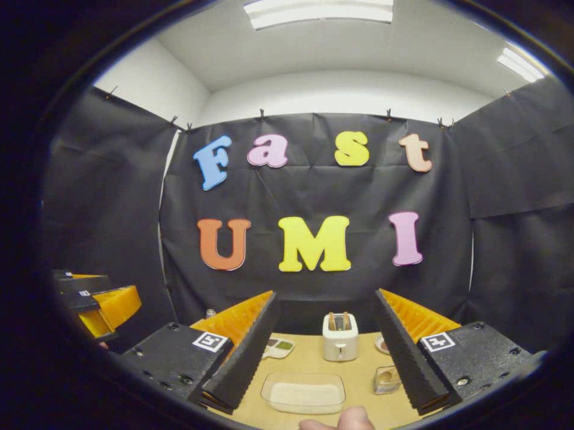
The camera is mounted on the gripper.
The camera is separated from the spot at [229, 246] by 37.9 in.
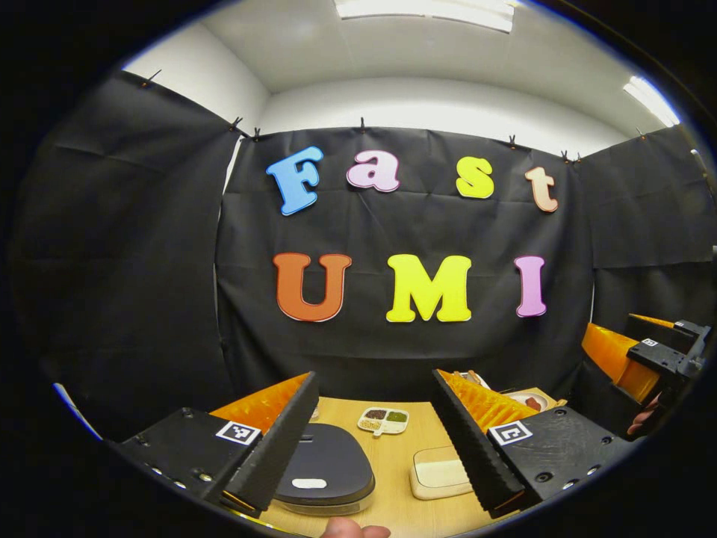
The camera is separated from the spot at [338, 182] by 36.8 in.
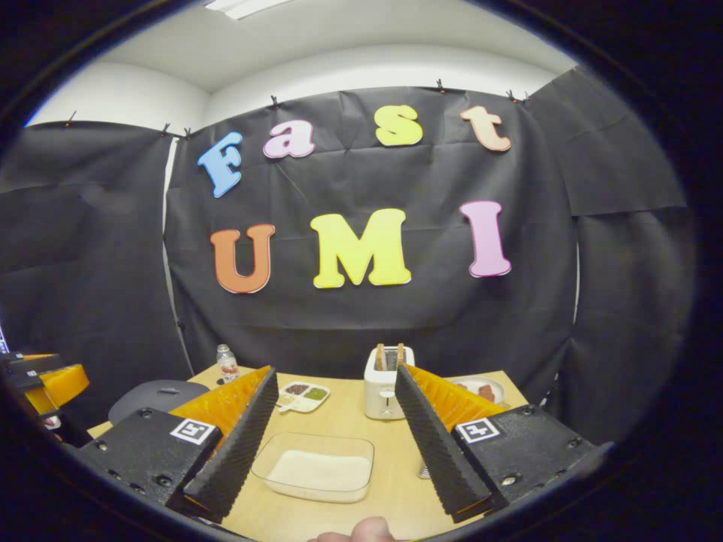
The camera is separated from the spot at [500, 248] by 31.6 in.
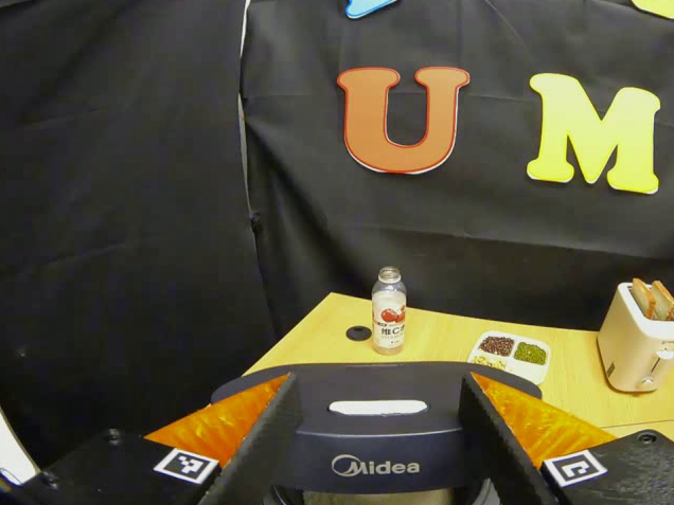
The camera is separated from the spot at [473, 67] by 23.9 in.
